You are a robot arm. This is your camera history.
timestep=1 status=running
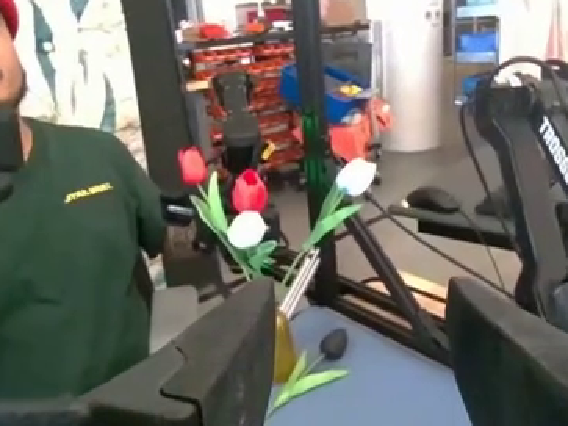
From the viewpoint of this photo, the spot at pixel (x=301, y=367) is 70 centimeters away.
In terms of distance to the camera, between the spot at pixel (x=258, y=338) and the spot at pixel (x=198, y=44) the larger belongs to the spot at pixel (x=198, y=44).
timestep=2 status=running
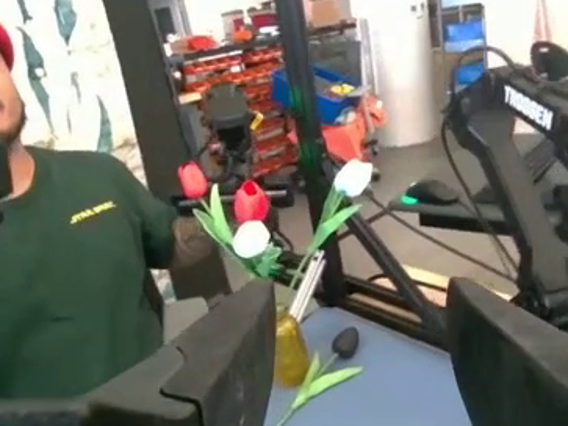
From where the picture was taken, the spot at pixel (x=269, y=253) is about 53 centimeters away.
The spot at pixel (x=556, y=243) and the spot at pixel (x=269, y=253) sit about 34 centimeters from each other.
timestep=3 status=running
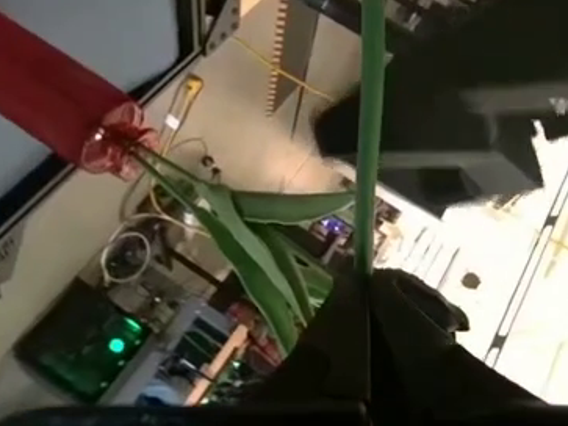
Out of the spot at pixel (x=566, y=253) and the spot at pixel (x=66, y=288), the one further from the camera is the spot at pixel (x=566, y=253).
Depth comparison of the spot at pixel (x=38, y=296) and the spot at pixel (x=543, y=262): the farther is the spot at pixel (x=543, y=262).
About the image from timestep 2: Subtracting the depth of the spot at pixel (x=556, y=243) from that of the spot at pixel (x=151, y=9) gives 155 centimeters.
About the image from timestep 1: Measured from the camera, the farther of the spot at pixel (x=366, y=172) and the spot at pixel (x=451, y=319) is the spot at pixel (x=366, y=172).
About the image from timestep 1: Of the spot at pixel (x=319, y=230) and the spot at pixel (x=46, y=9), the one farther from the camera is the spot at pixel (x=46, y=9).
